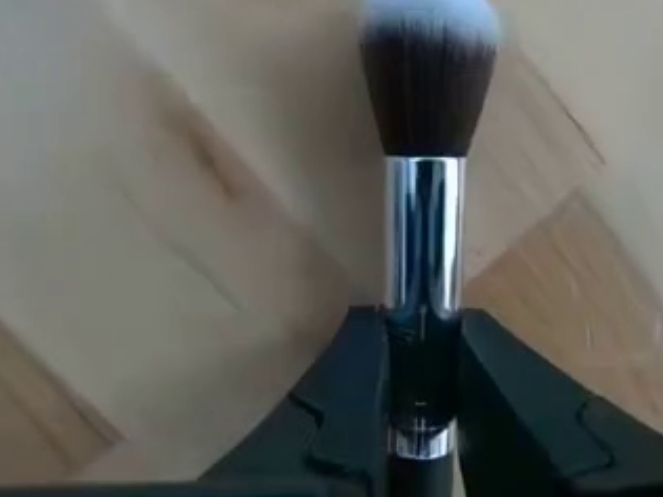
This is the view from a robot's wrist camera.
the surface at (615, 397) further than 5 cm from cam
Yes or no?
yes

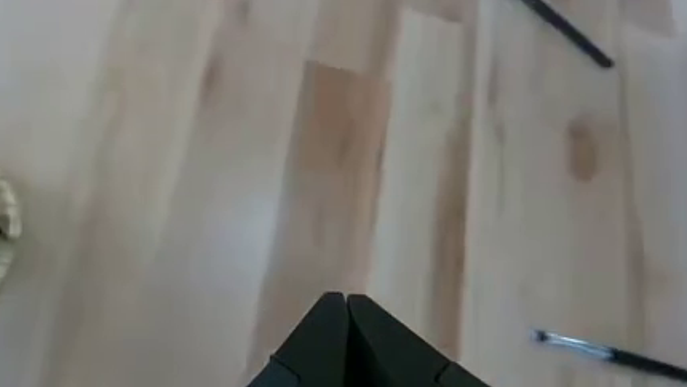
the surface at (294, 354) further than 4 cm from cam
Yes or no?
yes

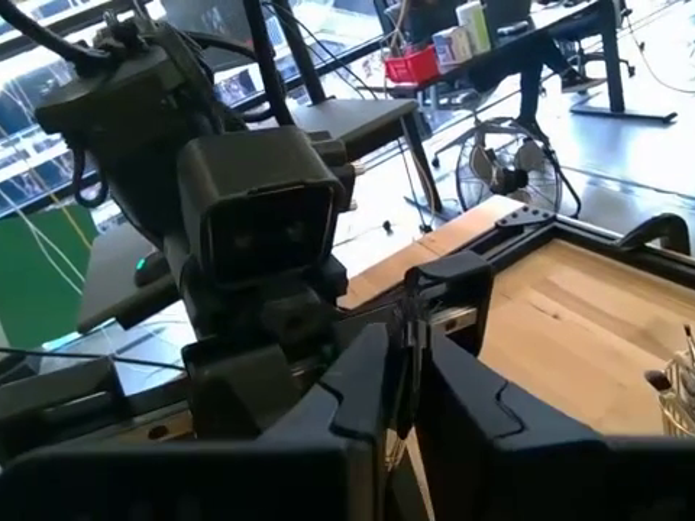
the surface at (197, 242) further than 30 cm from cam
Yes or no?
no

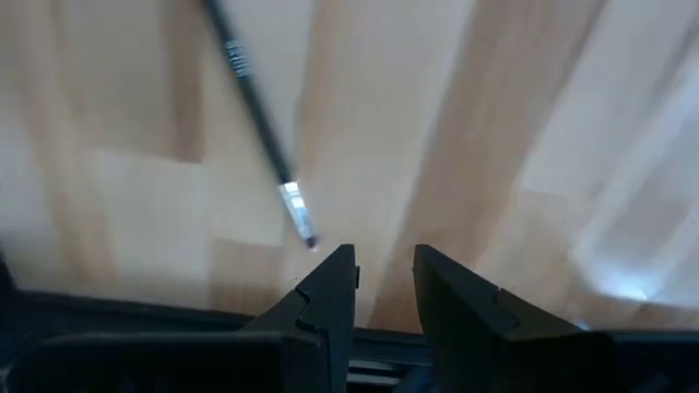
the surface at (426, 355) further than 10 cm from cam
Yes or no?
yes

